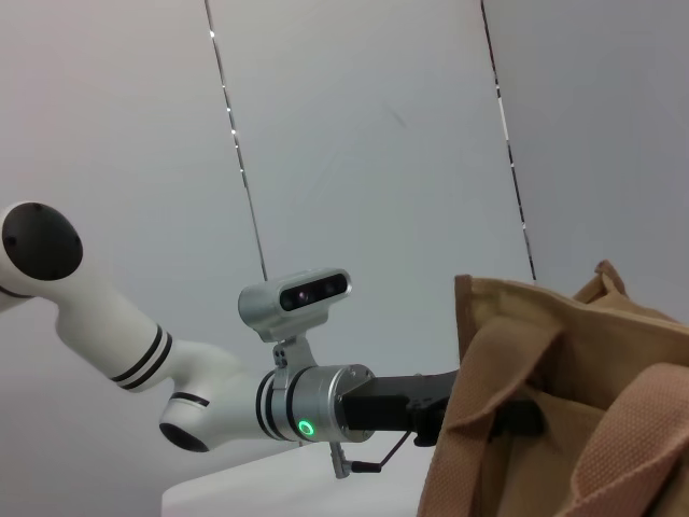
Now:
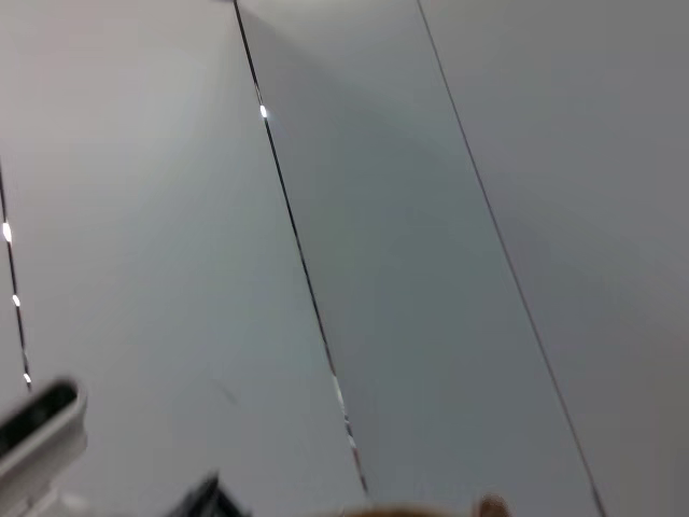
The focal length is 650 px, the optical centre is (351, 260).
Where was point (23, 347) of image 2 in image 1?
[223, 77]
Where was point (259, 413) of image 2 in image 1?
[431, 145]
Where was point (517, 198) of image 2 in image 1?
out of view
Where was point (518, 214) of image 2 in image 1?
out of view
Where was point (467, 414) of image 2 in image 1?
[646, 145]
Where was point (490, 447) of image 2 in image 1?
[666, 177]
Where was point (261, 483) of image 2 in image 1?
[431, 206]
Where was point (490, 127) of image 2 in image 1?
out of view
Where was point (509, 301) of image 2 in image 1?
out of view
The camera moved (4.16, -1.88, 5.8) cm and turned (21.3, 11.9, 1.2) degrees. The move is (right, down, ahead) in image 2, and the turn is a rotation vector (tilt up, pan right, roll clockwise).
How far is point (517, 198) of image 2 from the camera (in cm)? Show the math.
In image 1: out of view, so can't triangulate
Estimated depth ≈ 67.0 cm
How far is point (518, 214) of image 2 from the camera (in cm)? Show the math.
In image 1: out of view, so can't triangulate
Estimated depth ≈ 67.1 cm
